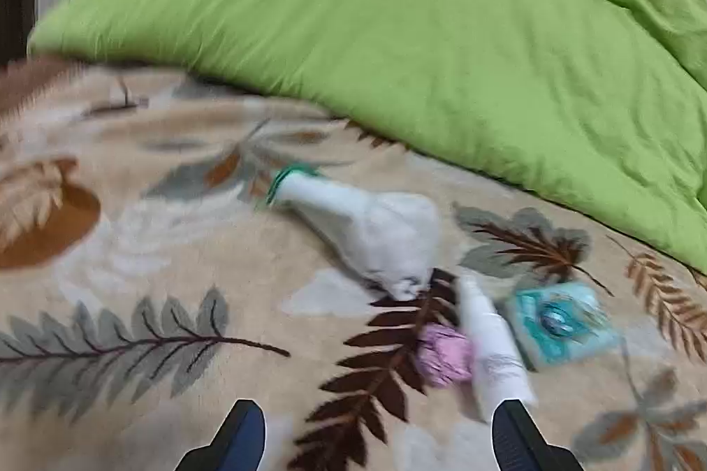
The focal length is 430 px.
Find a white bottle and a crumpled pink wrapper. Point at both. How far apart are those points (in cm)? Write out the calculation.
White bottle: pixel (494, 351), depth ~ 22.6 cm
Crumpled pink wrapper: pixel (446, 355), depth ~ 22.1 cm
Gap across the image ~ 2.8 cm
Depth gap = 22.6 - 22.1 = 0.5 cm
Total distance = sqrt(gap across the image**2 + depth gap**2) = sqrt(2.8**2 + 0.5**2) = 2.8 cm
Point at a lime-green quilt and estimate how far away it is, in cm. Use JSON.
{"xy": [453, 12], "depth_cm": 38.4}
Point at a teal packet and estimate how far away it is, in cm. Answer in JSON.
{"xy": [561, 323], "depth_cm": 26.6}
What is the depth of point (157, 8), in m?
0.324
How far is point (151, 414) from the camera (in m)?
0.167
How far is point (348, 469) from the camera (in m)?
0.181
